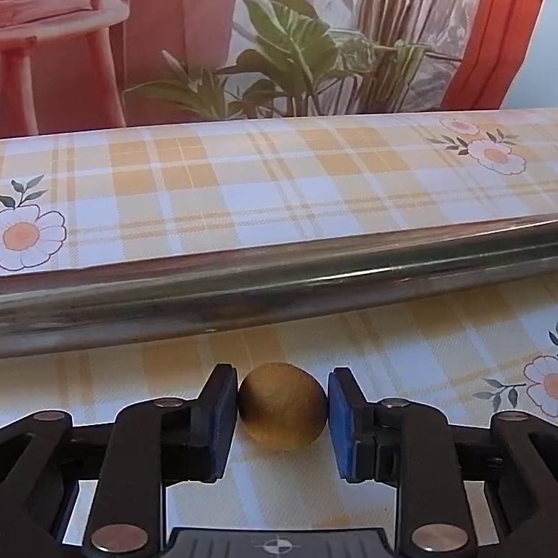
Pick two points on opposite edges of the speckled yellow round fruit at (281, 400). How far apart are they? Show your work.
True size ≈ 2.5 cm
Edges: (281, 362), (281, 450)
Apparent size = 450 − 362 = 88 px
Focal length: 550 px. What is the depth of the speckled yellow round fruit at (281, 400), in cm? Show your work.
Depth = focal length × true size / apparent size = 550 × 2.5 / 88 = 15.6 cm
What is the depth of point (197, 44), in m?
0.560
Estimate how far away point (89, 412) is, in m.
0.162
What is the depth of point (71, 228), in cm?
22.2
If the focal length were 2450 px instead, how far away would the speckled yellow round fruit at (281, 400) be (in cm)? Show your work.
Depth = focal length × true size / apparent size = 2450 × 2.5 / 88 = 69.6 cm
